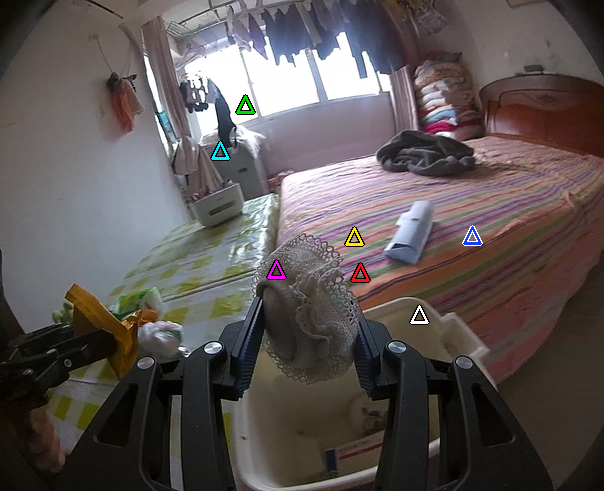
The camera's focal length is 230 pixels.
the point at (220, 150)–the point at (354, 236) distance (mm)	1802
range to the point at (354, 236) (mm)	417
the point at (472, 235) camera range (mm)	306
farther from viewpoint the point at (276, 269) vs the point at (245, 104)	point at (245, 104)
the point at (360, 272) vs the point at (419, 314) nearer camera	point at (419, 314)
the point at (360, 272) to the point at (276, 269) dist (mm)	226
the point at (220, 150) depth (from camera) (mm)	1803
